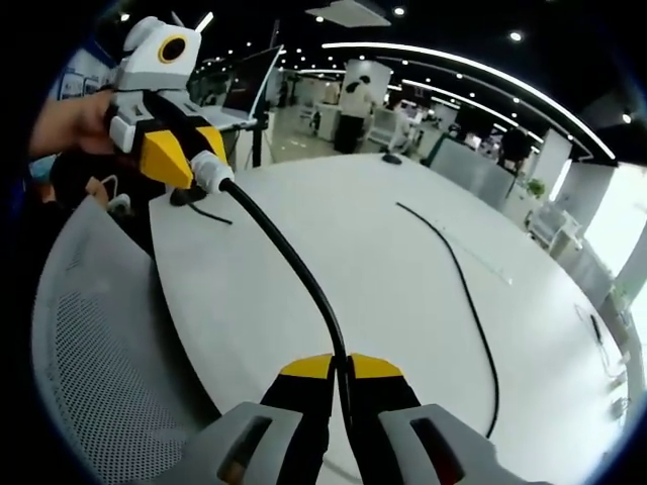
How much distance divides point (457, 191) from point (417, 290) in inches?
29.72

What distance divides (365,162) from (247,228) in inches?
24.69

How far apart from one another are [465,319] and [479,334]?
0.040 meters

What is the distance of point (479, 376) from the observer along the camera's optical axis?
8.70 inches

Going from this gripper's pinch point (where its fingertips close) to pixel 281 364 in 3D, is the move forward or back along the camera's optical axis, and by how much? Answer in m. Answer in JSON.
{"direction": "forward", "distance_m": 0.085}

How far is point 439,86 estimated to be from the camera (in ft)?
13.283

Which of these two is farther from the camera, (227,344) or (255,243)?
(255,243)

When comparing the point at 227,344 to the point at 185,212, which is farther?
the point at 185,212

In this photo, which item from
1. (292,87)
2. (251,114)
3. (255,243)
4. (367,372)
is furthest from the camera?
(292,87)

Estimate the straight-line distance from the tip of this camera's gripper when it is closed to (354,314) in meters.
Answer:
0.160

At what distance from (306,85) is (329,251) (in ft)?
18.817

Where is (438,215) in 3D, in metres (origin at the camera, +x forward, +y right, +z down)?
(0.578, 0.313, -0.107)

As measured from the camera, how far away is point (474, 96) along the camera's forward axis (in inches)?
143.36

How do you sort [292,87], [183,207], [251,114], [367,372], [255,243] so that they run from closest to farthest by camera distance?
1. [367,372]
2. [255,243]
3. [183,207]
4. [251,114]
5. [292,87]

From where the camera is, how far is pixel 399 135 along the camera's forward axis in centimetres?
258.0

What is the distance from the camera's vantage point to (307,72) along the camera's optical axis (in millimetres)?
4295

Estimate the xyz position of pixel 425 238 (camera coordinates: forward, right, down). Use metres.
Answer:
(0.461, 0.212, -0.029)

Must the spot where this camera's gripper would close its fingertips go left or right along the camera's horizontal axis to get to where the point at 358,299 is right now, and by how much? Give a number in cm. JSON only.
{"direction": "right", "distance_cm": 3.2}

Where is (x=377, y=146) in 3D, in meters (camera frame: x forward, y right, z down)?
(3.014, 0.695, -1.653)

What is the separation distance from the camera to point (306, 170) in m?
0.629

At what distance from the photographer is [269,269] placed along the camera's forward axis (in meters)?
0.312

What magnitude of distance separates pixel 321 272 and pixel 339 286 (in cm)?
3.6

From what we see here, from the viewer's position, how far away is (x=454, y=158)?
0.938m

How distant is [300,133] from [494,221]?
436.0 cm

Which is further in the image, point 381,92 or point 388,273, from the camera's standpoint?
point 381,92

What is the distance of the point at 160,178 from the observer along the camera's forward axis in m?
0.087

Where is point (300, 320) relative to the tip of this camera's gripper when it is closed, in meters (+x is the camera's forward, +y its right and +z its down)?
(0.134, -0.045, 0.026)
